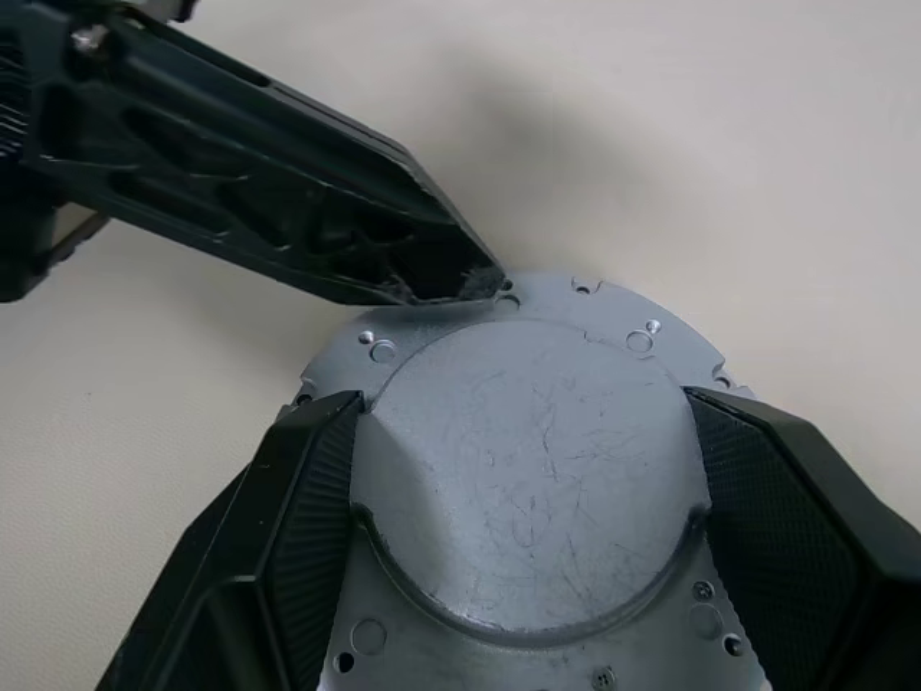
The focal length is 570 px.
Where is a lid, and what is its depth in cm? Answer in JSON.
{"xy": [154, 130], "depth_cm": 7.8}
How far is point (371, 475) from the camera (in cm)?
9.1
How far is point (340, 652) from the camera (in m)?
0.079
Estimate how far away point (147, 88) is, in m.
0.076
